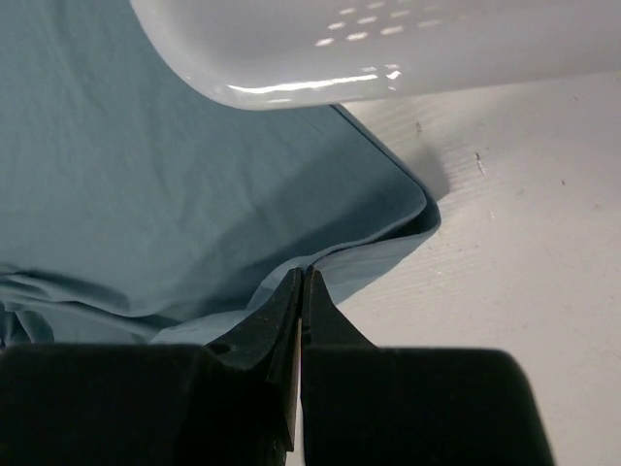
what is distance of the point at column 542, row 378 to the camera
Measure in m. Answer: 0.271
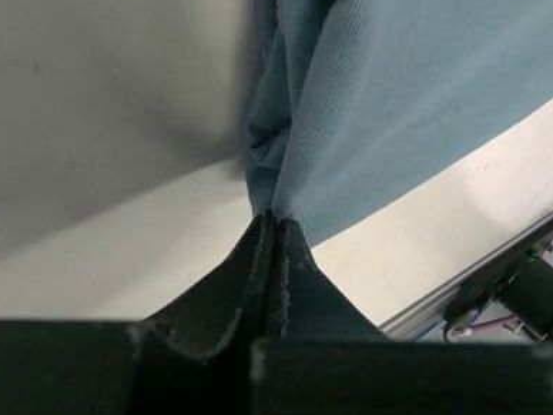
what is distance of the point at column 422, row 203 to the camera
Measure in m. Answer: 0.303
